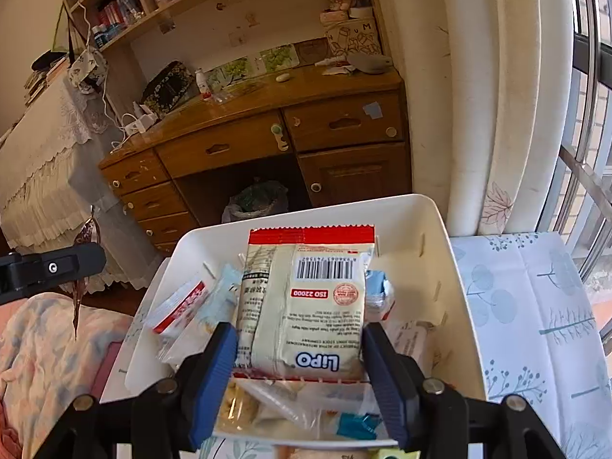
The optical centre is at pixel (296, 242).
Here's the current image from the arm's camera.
<question>Hey, could you tell me where the cracker packet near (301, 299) sits relative to the gripper camera? Give me x, y, z in centimetres, with the axes defined as x right, y up, z backward.</question>
<answer>[0.1, -2.1, -12.9]</answer>
